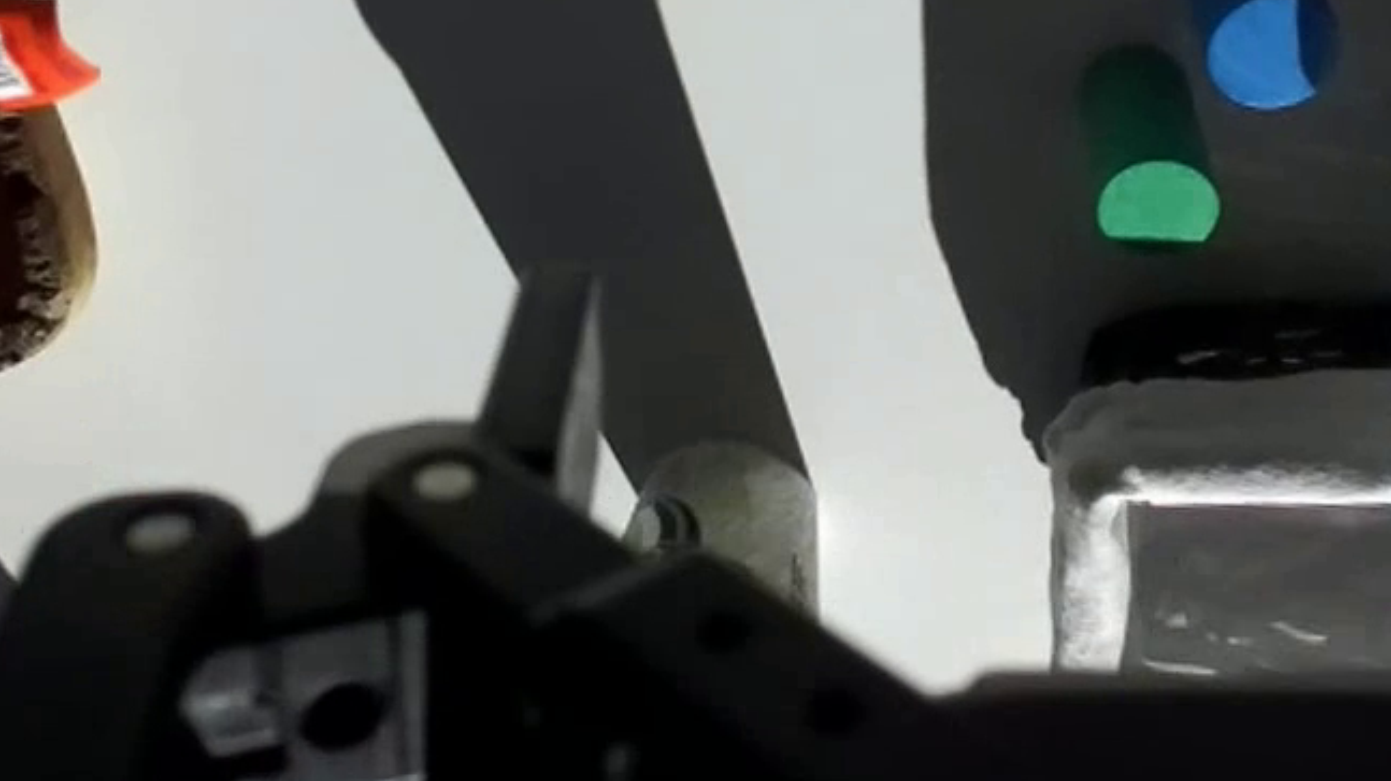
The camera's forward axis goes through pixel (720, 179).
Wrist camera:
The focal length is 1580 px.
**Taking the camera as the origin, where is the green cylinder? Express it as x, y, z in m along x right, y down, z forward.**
0.102, -0.007, 0.379

